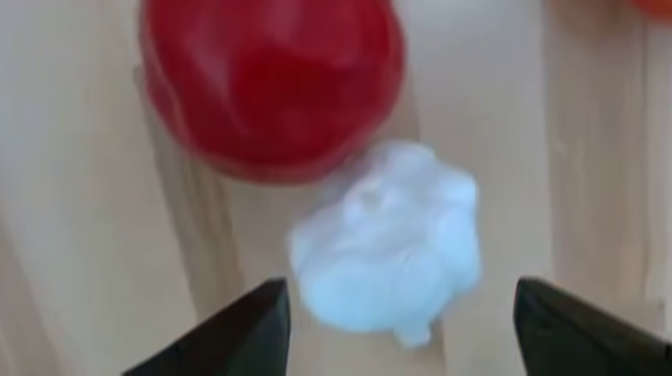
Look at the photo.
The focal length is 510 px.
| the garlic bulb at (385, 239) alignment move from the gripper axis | Left: 0.2 inches, then up: 0.2 inches. |
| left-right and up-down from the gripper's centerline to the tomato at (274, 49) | Left: 1.1 inches, then up: 2.0 inches. |
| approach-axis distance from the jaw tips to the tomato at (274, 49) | 0.7 inches. |
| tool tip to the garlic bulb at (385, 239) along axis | 0.8 inches. |
